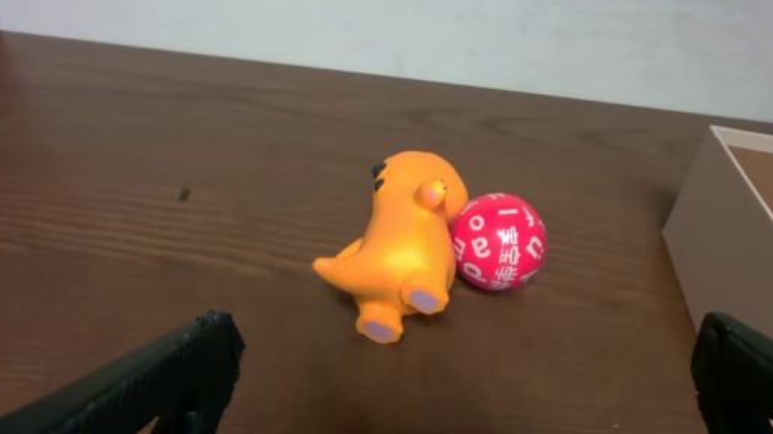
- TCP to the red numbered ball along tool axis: 17 centimeters
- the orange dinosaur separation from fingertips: 16 centimeters
